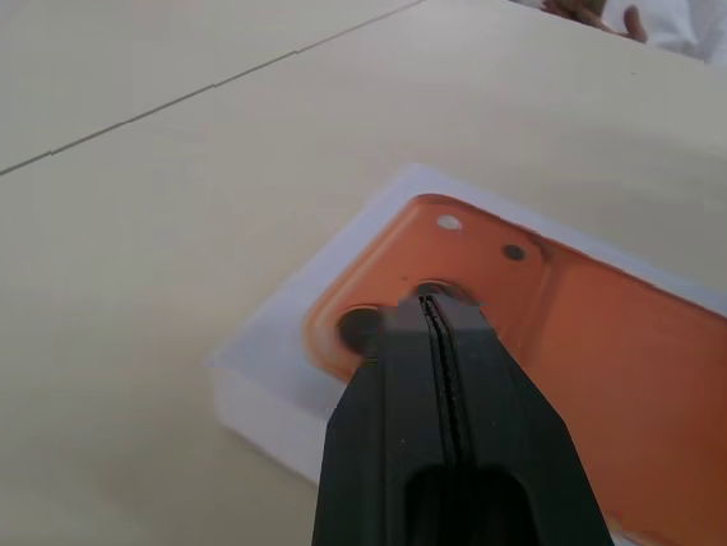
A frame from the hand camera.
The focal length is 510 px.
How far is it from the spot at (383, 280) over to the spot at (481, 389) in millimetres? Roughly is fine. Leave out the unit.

62

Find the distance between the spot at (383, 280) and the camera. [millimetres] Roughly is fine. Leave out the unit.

127

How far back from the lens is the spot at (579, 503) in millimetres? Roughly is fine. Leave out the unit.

57

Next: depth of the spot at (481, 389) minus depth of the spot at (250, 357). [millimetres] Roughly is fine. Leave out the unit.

-39

